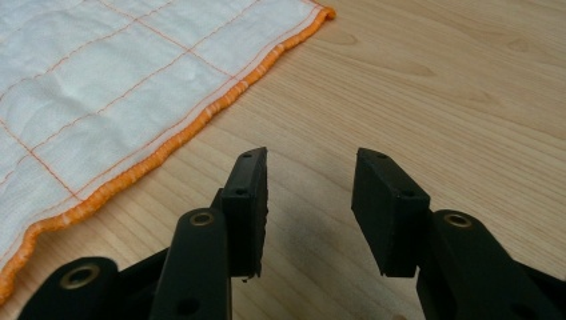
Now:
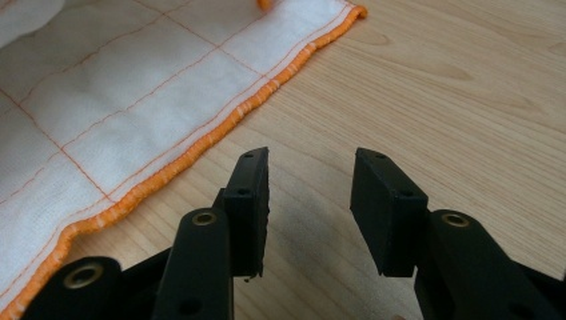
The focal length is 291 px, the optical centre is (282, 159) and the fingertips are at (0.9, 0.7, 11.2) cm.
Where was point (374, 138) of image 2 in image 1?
[339, 133]
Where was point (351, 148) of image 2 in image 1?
[317, 144]
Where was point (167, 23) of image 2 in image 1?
[139, 28]
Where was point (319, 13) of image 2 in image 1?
[288, 15]
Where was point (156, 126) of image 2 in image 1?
[126, 127]
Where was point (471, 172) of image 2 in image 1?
[432, 164]
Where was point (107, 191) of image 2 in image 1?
[74, 190]
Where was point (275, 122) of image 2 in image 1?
[244, 121]
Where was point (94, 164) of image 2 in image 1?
[62, 165]
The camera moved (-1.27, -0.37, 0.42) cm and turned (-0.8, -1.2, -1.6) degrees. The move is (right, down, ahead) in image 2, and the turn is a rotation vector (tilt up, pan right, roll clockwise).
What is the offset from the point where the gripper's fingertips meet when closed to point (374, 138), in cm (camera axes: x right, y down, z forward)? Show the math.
In image 1: (339, 133)
Lens distortion: small
With the camera's turn undone = (339, 133) rotated by (0.8, 1.2, 1.6) degrees = (346, 130)
Disparity in x = 346 − 374 = -28 px
Pixels from centre = 346 − 282 = 64 px
Depth = (focal length × move right − pixels from centre × move ahead) / disparity = (291 × (-1.27) − 64 × 0.42) / (-28) = (-369.57 − 26.88) / (-28) = -396.45 / (-28) = 14.2 cm
Right of the camera = (x − centre x) × depth / focal length = (374 − 282) × 14.2 / 291 = 4.5 cm
Down from the camera = (y − centre y) × depth / focal length = (138 − 159) × 14.2 / 291 = -1.0 cm
Offset = (right, down, depth) − fingertips = (4.5, -1.0, 14.2) − (0.9, 0.7, 11.2) = (3.6, -1.7, 3.0) cm
Would closing now pinch that exact spot? no
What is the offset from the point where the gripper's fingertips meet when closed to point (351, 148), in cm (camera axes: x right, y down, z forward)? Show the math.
In image 1: (317, 144)
Lens distortion: small
With the camera's turn undone = (317, 144) rotated by (0.8, 1.2, 1.6) degrees = (324, 141)
Disparity in x = 324 − 351 = -27 px
Pixels from centre = 324 − 282 = 42 px
Depth = (focal length × move right − pixels from centre × move ahead) / disparity = (291 × (-1.27) − 42 × 0.42) / (-27) = (-369.57 − 17.64) / (-27) = -387.21 / (-27) = 14.3 cm
Right of the camera = (x − centre x) × depth / focal length = (351 − 282) × 14.3 / 291 = 3.4 cm
Down from the camera = (y − centre y) × depth / focal length = (148 − 159) × 14.3 / 291 = -0.5 cm
Offset = (right, down, depth) − fingertips = (3.4, -0.5, 14.3) − (0.9, 0.7, 11.2) = (2.5, -1.2, 3.1) cm
Would closing now pinch that exact spot? no
